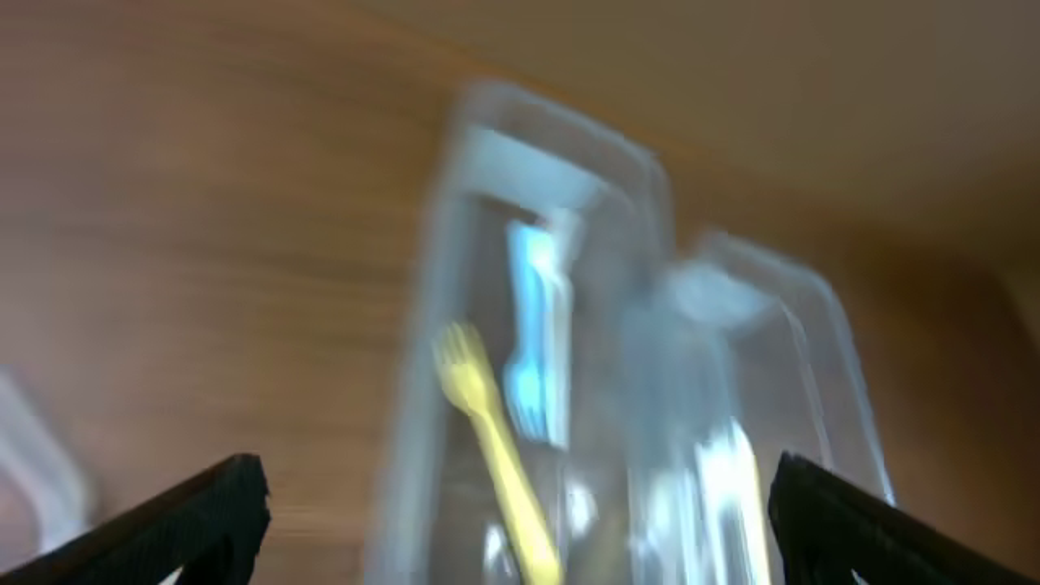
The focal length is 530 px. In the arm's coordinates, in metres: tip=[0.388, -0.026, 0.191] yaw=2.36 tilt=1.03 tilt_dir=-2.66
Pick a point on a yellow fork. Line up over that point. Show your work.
Yellow fork: at (494, 455)
Where the gripper would land: (329, 542)
Offset right in the picture ≈ 0.086 m
Offset up in the picture ≈ 0.051 m
Picture right, in the arm's axes = (cos(yaw), sin(yaw)) = (cos(2.36), sin(2.36)) = (-0.710, 0.704)
Picture up, in the arm's axes = (-sin(yaw), cos(yaw)) = (-0.704, -0.710)
Move = offset right × picture right + offset up × picture up = 0.086 × (-0.710, 0.704) + 0.051 × (-0.704, -0.710) = (-0.097, 0.024) m
Goal = tip + move = (0.388, -0.026) + (-0.097, 0.024) = (0.291, -0.002) m
Length of the move = √((-0.097)² + 0.024²) = 0.100 m
Lined up to begin with (within 0.02 m)? 0.100 ≥ 0.02, so no
